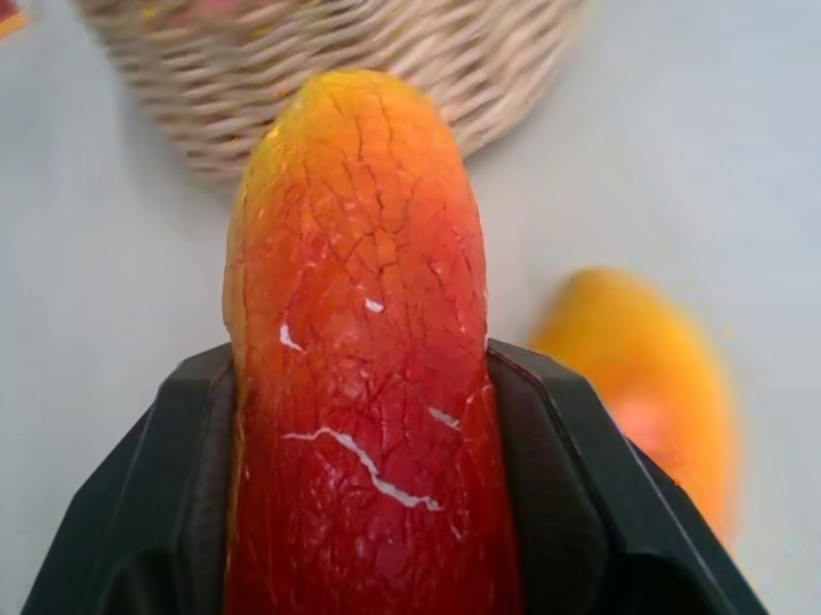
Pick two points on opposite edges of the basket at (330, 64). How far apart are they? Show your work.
Physical size ~ 16.1 cm
Edge pixels: (116, 64), (558, 64)
Size in the image = 558 - 116 = 442 px
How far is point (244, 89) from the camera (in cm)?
19.5
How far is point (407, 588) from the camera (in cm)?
6.2
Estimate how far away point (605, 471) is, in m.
0.060
